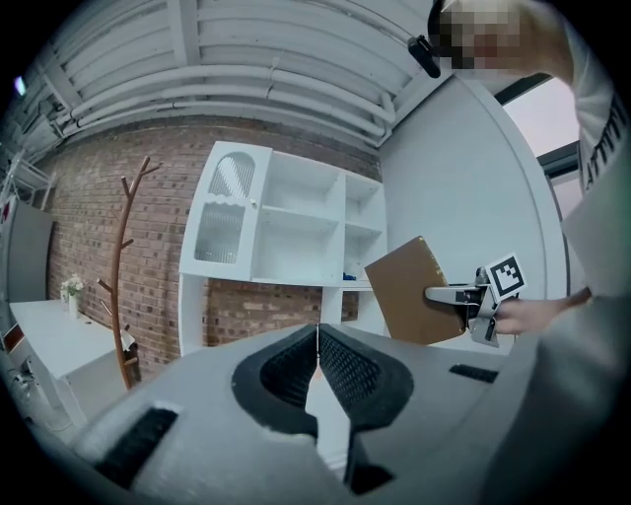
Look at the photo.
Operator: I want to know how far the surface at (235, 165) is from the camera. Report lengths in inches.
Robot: ~23.3 inches
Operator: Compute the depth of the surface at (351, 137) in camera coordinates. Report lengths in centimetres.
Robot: ~129.0 centimetres
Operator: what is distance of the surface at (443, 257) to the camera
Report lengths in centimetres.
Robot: ~77.6 centimetres
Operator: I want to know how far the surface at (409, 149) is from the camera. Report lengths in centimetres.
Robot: ~103.0 centimetres
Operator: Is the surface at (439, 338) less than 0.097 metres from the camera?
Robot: nope
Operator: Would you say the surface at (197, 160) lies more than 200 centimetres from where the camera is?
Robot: nope
